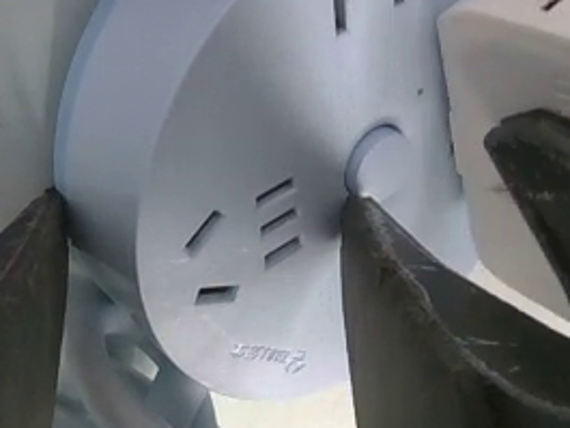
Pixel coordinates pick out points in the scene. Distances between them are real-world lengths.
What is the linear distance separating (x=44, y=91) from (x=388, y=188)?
0.204 ft

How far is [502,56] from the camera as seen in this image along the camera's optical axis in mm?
132

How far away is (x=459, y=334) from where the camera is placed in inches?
3.47

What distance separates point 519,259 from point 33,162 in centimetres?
8.7

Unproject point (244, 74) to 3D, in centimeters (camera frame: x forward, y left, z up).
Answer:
(12.2, 0.6, 2.1)

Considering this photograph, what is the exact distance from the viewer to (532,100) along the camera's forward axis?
132mm

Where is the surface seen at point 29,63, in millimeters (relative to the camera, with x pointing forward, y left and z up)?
(131, 41, 24)

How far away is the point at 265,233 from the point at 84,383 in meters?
0.039

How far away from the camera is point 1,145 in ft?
0.447

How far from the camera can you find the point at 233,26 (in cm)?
11.7

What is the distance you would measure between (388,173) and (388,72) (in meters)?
0.019

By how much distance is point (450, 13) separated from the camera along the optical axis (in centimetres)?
13.8

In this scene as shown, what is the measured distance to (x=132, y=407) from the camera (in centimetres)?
14.4

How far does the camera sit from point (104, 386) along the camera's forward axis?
0.466 feet

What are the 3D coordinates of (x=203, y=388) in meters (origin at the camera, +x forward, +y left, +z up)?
(0.154, 0.015, -0.031)

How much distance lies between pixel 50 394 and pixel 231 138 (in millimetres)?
45

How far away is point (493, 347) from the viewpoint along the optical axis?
8.4 centimetres

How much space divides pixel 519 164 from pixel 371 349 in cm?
4.1
